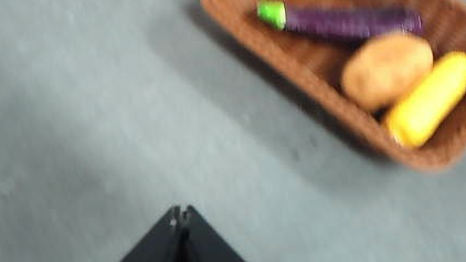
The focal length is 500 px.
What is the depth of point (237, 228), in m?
0.46
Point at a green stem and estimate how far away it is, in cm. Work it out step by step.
Location: (272, 13)
Edge pixels: (257, 14), (285, 14)
Apparent size = 285 - 257 = 28 px
Physical size ~ 3.1 cm
Depth = focal length * physical size / apparent size = 500 * 3.1 / 28 = 55.4 cm
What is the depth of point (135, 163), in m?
0.50
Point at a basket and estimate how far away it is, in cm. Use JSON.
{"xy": [438, 145], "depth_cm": 45.6}
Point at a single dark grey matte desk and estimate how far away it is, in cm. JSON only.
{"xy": [42, 109], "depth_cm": 52.8}
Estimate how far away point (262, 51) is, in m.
0.49
